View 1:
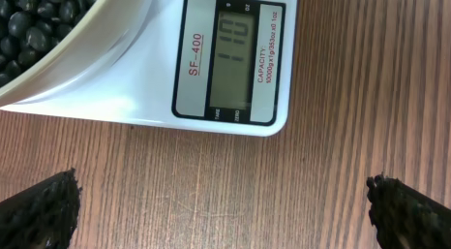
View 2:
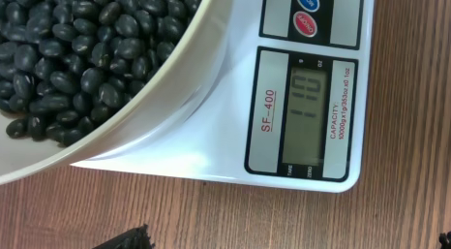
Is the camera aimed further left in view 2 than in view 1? yes
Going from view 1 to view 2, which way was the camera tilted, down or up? up
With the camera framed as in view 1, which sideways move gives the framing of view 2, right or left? left
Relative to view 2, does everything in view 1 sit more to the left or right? left
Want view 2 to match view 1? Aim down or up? down
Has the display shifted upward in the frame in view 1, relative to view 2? yes
